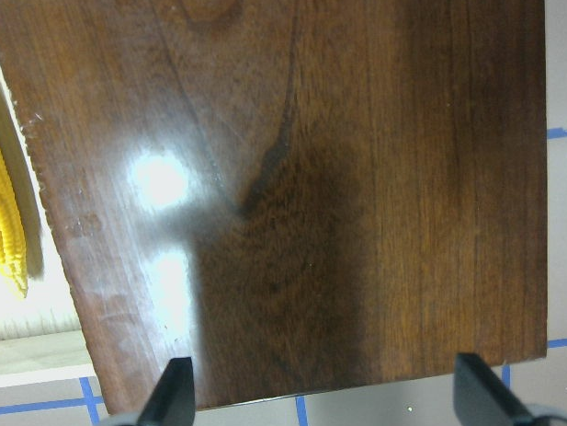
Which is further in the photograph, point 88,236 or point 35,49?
point 88,236

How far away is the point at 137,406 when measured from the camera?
24.5 centimetres

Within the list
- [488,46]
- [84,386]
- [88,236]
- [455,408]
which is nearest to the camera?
[455,408]

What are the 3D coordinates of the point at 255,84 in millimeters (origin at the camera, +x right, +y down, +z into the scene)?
(-13, -60, 199)

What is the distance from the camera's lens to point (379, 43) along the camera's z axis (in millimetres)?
193

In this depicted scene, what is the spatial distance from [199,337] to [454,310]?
0.137m

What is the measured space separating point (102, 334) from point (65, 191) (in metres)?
0.079

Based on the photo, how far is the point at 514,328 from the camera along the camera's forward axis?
0.229 metres

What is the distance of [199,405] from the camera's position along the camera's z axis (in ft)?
0.798

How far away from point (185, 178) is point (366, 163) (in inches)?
3.49

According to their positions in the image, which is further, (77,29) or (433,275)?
(433,275)

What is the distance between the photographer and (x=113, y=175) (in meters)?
0.212

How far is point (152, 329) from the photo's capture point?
233mm

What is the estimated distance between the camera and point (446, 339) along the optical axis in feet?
0.758

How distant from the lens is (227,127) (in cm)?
20.5

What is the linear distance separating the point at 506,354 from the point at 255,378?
0.139m

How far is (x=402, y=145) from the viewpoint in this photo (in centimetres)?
20.5

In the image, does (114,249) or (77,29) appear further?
(114,249)

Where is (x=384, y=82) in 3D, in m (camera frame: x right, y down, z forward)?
(0.047, -0.061, 0.198)

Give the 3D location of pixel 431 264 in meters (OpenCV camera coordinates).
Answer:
(0.076, 0.027, 0.220)

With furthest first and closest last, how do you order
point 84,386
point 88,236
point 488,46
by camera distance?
point 84,386 > point 88,236 > point 488,46

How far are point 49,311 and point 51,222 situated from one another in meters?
0.195

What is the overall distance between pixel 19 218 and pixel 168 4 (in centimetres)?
21.2
